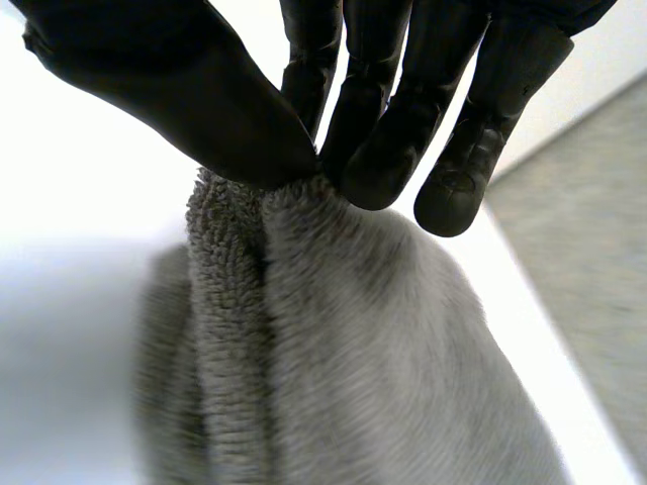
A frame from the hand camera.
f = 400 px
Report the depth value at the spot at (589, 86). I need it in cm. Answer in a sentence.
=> The estimated depth of the spot at (589, 86) from the camera is 72.8 centimeters.
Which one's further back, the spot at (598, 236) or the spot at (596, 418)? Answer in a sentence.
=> Comparing the spot at (596, 418) and the spot at (598, 236), the more distant object is the spot at (598, 236).
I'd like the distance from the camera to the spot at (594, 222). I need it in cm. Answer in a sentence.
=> From where the picture was taken, the spot at (594, 222) is about 68.7 centimeters away.
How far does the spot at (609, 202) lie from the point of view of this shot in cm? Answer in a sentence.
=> Measured from the camera, the spot at (609, 202) is 68.3 centimeters away.
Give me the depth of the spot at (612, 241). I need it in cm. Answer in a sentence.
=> From the viewpoint of this photo, the spot at (612, 241) is 65.4 centimeters away.
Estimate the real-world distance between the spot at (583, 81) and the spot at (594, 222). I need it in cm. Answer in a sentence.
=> The spot at (594, 222) lies at a distance from the spot at (583, 81) of about 26.3 centimeters.
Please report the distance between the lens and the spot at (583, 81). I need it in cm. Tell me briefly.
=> The spot at (583, 81) sits 72.2 centimeters from the camera.
